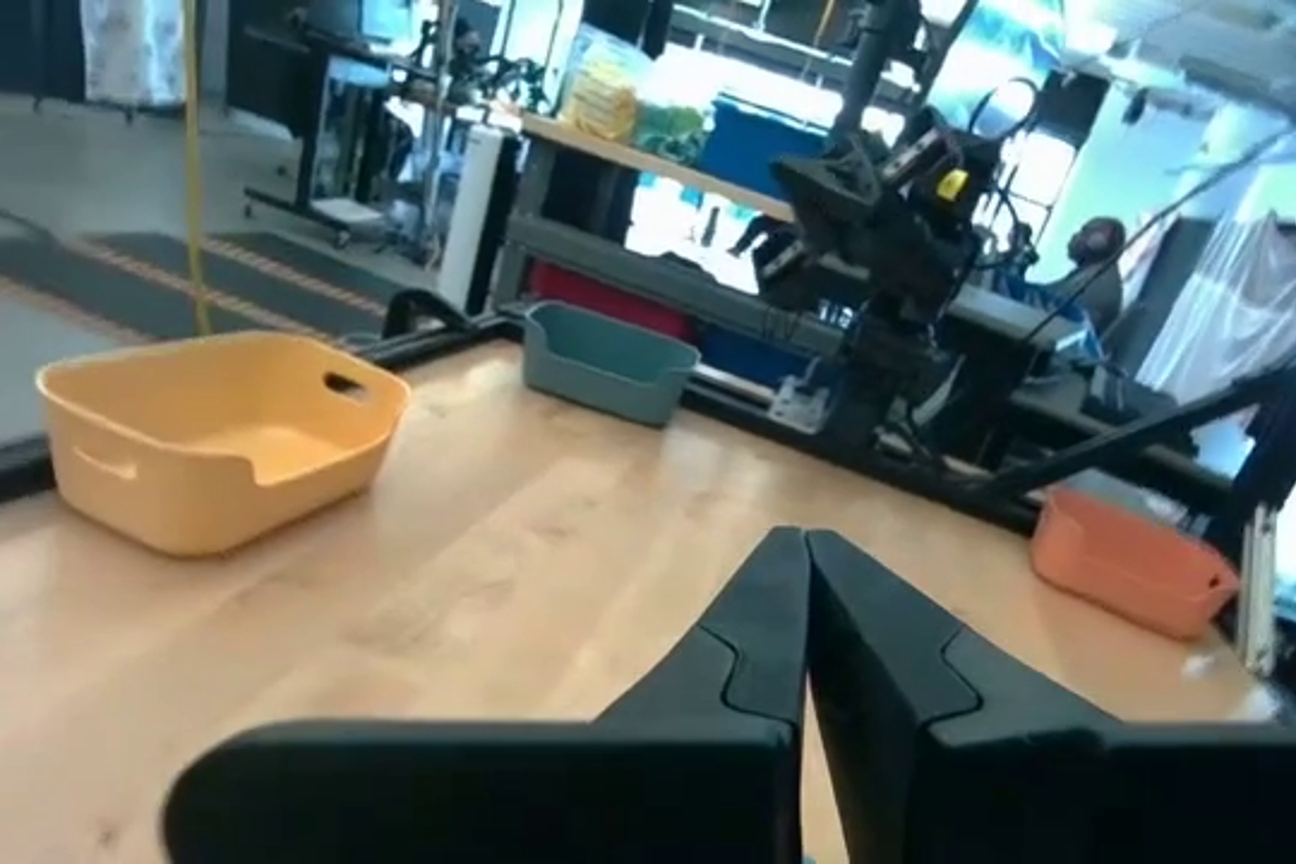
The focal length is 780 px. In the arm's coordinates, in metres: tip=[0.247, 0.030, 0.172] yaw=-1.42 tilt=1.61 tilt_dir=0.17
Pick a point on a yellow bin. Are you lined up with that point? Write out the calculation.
Yellow bin: pixel (222, 430)
Spot straight below the gripper: below the image
Offset right in the image ≈ -0.255 m
Offset up in the image ≈ 0.308 m
Image right, in the arm's axes = (cos(yaw), sin(yaw)) = (cos(-1.42), sin(-1.42)) = (0.150, -0.989)
Image up, in the arm's axes = (-sin(yaw), cos(yaw)) = (0.989, 0.150)
Move = offset right · image right + offset up · image up = -0.255 · (0.150, -0.989) + 0.308 · (0.989, 0.150) = (0.266, 0.298) m
New position = tip + move = (0.247, 0.030) + (0.266, 0.298) = (0.513, 0.328) m
Length of the move = √(0.266² + 0.298²) = 0.399 m
Lined up (within 0.02 m)? 0.399 ≥ 0.02, so no
